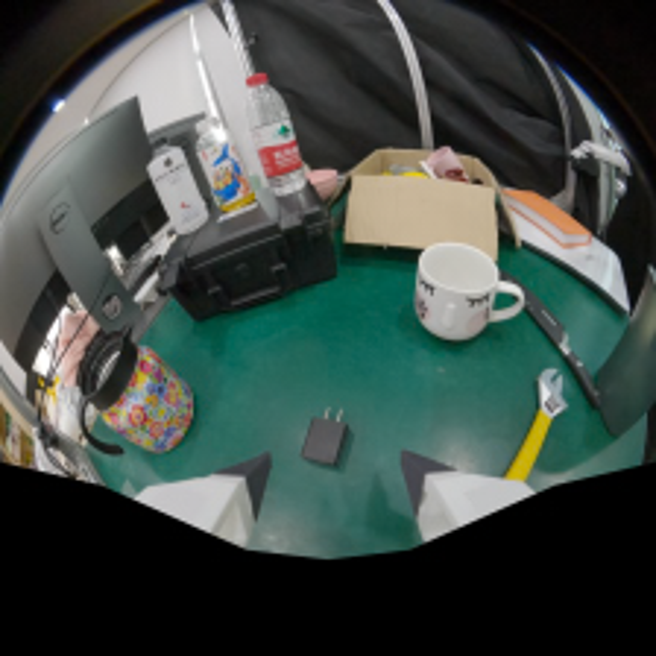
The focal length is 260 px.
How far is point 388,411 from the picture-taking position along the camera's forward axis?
24.1 cm

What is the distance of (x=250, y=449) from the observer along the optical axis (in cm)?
24.0

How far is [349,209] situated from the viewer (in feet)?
1.223

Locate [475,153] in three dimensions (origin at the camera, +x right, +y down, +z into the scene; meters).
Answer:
(0.416, -0.497, 0.492)

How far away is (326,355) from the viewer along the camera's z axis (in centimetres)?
30.1

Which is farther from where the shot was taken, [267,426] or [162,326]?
[162,326]

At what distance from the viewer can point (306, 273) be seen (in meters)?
0.369

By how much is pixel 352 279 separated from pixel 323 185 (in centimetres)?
30.0

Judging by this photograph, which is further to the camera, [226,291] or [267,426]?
[226,291]

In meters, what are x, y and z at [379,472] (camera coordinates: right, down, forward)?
(0.046, 0.129, 0.202)

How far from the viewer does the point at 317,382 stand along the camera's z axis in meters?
0.280

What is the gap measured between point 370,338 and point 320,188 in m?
0.411

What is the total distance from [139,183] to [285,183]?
0.432 metres

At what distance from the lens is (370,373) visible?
274 mm

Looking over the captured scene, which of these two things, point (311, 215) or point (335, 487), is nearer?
point (335, 487)

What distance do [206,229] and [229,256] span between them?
0.301 feet

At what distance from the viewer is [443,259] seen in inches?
10.63
